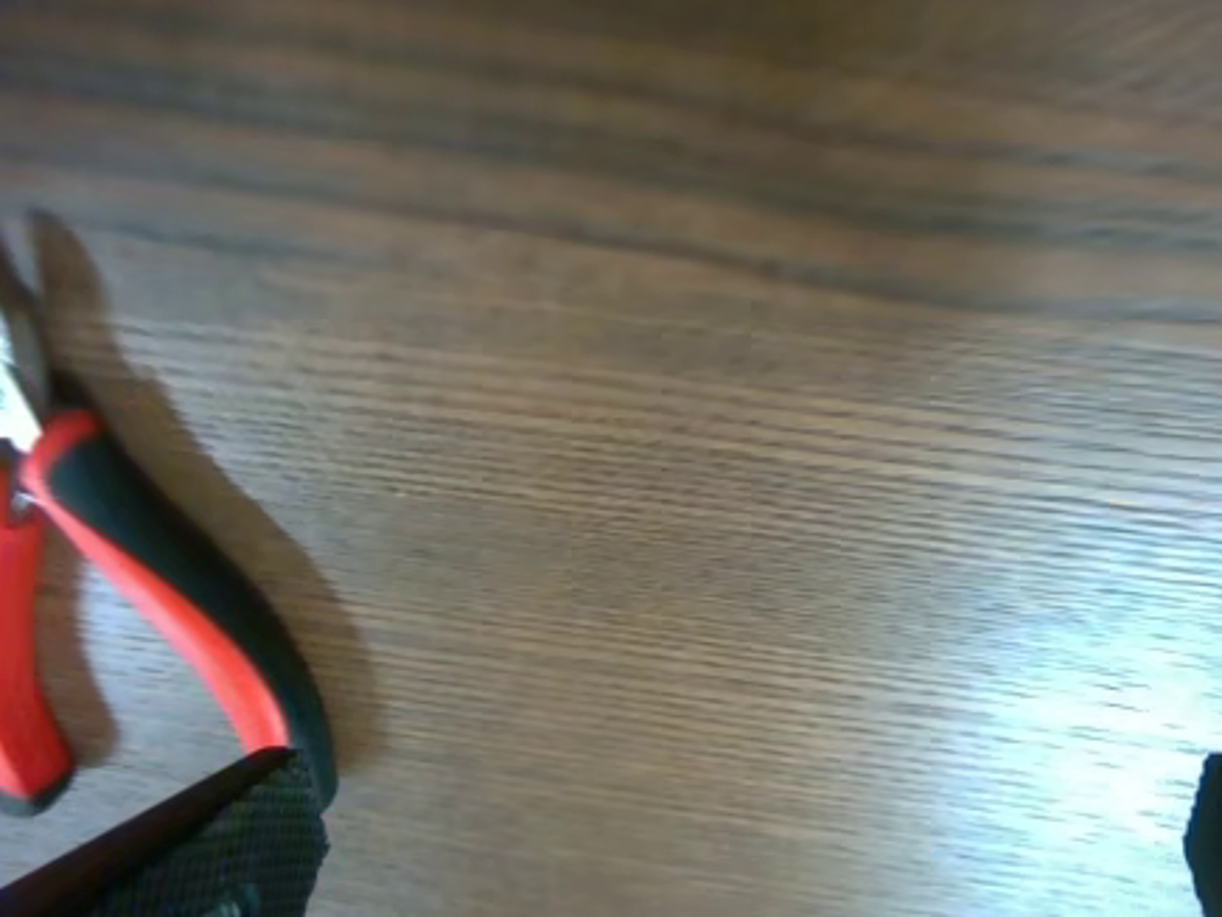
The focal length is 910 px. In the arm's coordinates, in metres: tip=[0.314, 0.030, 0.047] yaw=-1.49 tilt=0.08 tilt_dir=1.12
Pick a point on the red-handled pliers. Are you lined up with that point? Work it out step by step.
Red-handled pliers: at (37, 464)
Where the gripper would land: (769, 544)
Error right in the picture ≈ -0.114 m
Error up in the picture ≈ 0.014 m
Picture right, in the arm's axes = (cos(yaw), sin(yaw)) = (cos(-1.49), sin(-1.49)) = (0.081, -0.997)
Picture up, in the arm's axes = (-sin(yaw), cos(yaw)) = (0.997, 0.081)
Move = error right × picture right + error up × picture up = -0.114 × (0.081, -0.997) + 0.014 × (0.997, 0.081) = (0.005, 0.115) m
Target = tip + move = (0.314, 0.030) + (0.005, 0.115) = (0.319, 0.145) m
Length of the move = √(0.005² + 0.115²) = 0.115 m
Lined up (within 0.02 m)? 0.115 ≥ 0.02, so no
